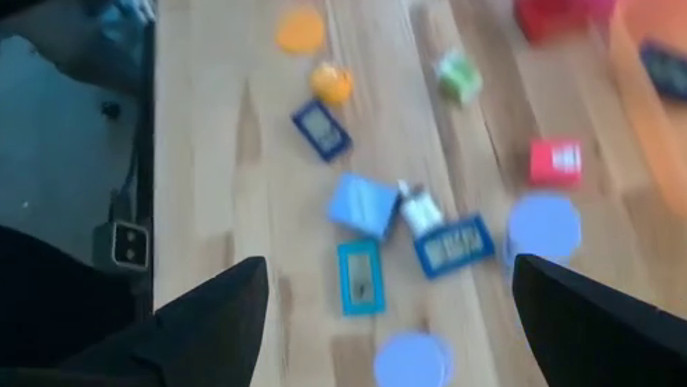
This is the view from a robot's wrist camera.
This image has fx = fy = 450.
is the spot at [509, 100] further away than 0.23 m from cam
True or false?
true

Given the spot at [277, 307] and the spot at [618, 272], return the one farther from the camera. Reply in plain English.
It would be the spot at [277, 307].

What depth does the camera see the spot at [506, 343] at (m)? Reply in plain English.
Depth: 0.353 m.

Looking at this photo, what's the depth of the spot at [239, 354] (m)? Reply in plain English.
About 0.086 m.

What is the distance between the camera and the spot at [686, 264] (m)? Reply in plain English.
Depth: 0.333 m.

